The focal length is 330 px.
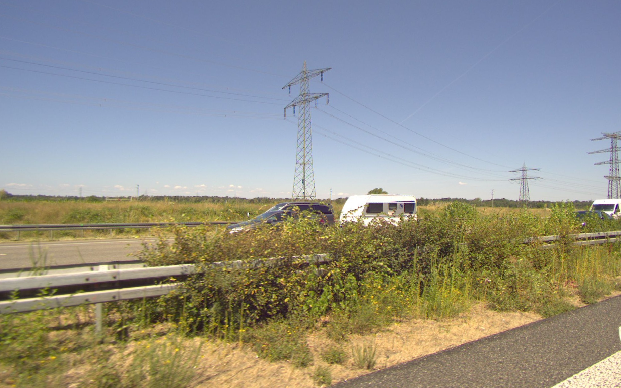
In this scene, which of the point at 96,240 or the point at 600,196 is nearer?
the point at 96,240

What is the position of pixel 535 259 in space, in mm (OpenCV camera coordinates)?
(5066, 1411, 7337)

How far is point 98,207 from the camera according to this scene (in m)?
21.9

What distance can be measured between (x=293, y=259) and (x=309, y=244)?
0.39m

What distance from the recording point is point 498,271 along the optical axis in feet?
17.6

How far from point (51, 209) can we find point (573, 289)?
84.0ft

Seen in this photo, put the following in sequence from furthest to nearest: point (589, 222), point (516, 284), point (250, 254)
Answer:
point (589, 222), point (516, 284), point (250, 254)

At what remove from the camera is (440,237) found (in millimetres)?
5571

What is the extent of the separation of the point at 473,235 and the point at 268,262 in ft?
13.2

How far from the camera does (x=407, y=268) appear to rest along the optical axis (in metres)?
5.16

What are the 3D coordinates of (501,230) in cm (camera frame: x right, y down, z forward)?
(396, 73, 677)

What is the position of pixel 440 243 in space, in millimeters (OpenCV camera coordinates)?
(2219, 813, 5583)

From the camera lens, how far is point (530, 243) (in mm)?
6978

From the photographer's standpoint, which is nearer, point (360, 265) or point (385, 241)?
point (360, 265)

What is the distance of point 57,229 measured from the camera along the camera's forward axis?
19.4 meters

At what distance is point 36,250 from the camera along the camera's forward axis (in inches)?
127

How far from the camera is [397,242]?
5.16 metres

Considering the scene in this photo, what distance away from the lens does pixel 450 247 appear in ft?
18.5

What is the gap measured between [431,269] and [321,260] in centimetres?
209

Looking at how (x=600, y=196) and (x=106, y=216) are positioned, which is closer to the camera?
(x=106, y=216)

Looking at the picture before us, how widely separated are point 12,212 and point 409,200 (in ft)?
80.9

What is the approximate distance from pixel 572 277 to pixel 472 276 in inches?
103

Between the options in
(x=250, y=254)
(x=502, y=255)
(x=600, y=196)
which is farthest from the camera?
(x=600, y=196)
